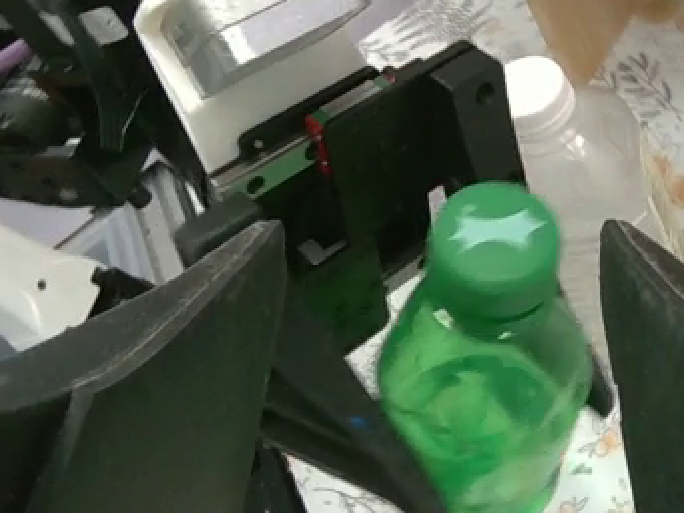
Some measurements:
> Is more or less of the green bottle at (484,359) found on the photo's right half than on its left half?
more
> Cropping slivers off the image's lower edge, which object is lost sooner, the green cap at (494,235) or the green bottle at (484,359)?
the green bottle
> A scanner reads this picture one horizontal line at a time, beginning with the bottom line. Which of the green cap at (494,235) or the green bottle at (484,359) does it reach first?
the green bottle
